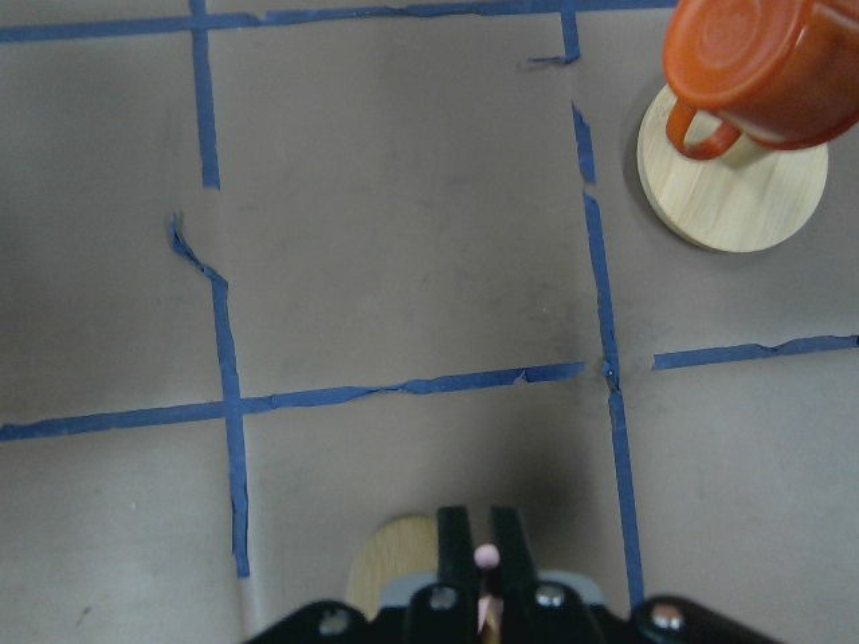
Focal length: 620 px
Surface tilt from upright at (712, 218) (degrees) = 89
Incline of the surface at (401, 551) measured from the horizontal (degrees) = 89
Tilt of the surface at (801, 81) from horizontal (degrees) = 51
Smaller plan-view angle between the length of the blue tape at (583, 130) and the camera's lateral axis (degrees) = 84
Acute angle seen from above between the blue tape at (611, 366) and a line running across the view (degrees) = 84
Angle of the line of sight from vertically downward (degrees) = 5
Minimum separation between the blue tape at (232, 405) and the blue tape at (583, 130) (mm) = 233
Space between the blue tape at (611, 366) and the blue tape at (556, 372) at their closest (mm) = 12
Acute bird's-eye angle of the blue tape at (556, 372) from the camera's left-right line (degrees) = 6
